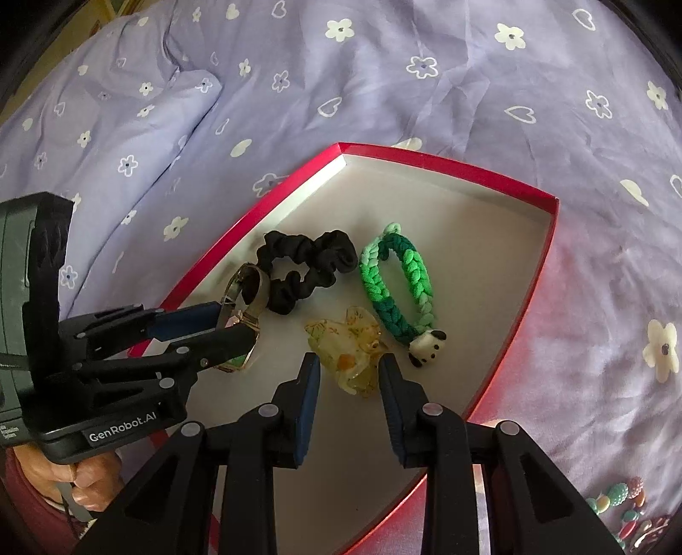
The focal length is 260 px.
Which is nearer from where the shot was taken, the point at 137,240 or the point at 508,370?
the point at 508,370

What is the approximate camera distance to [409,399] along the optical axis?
87 mm

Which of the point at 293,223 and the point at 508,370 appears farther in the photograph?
the point at 293,223

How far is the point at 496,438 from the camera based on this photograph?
62mm

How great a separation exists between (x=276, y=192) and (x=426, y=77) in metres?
0.250

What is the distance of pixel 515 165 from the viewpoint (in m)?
0.172

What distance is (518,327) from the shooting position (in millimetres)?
95

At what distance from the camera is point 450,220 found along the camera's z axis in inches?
6.77

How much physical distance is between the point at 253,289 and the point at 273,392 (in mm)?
72

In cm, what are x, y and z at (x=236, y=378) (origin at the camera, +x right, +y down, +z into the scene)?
(-7.1, 5.6, 15.3)

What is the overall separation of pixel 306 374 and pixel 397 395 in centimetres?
3.6

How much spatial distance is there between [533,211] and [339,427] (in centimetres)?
18.5

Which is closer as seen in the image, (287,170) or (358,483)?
(358,483)

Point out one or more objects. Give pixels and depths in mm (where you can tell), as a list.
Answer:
- yellow see-through hair clip [348,346]
- small white dog charm [427,342]: 120 mm
- green braided bracelet [400,285]

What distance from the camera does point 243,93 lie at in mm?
372

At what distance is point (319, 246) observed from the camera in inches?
6.66

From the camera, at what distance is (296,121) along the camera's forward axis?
31.2 centimetres

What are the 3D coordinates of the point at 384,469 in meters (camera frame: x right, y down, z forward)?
(0.018, 0.084, 0.104)
